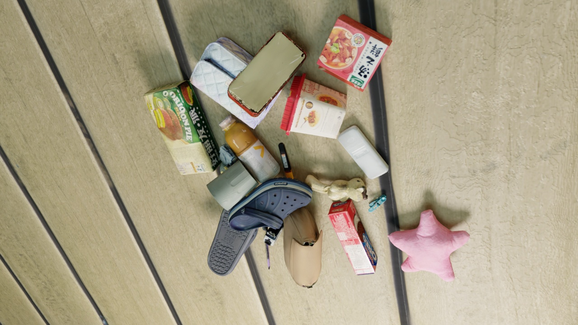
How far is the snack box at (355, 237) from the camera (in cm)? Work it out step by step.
Edges: (336, 201), (370, 274)
Actual size parallel to the image plane: about 20.6 cm
Size in the image = sqrt((370 - 336)^2 + (274 - 201)^2) = 81 px
Focal length: about 410 px
Distance = focal length * actual size / size in the image = 410 * 20.6 / 81 = 104.3 cm
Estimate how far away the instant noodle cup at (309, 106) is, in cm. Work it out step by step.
Edges: (305, 74), (287, 135)
Actual size parallel to the image plane: about 13.7 cm
Size in the image = sqrt((305 - 287)^2 + (135 - 74)^2) = 64 px
Distance = focal length * actual size / size in the image = 410 * 13.7 / 64 = 87.8 cm
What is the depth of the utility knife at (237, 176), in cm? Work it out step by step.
Edges: (228, 167), (248, 193)
Actual size parallel to the image plane: about 8.9 cm
Size in the image = sqrt((248 - 228)^2 + (193 - 167)^2) = 33 px
Distance = focal length * actual size / size in the image = 410 * 8.9 / 33 = 110.6 cm
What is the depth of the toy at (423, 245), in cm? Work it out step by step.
Edges: (387, 236), (450, 259)
Actual size parallel to the image plane: about 15.9 cm
Size in the image = sqrt((450 - 387)^2 + (259 - 236)^2) = 67 px
Distance = focal length * actual size / size in the image = 410 * 15.9 / 67 = 97.3 cm
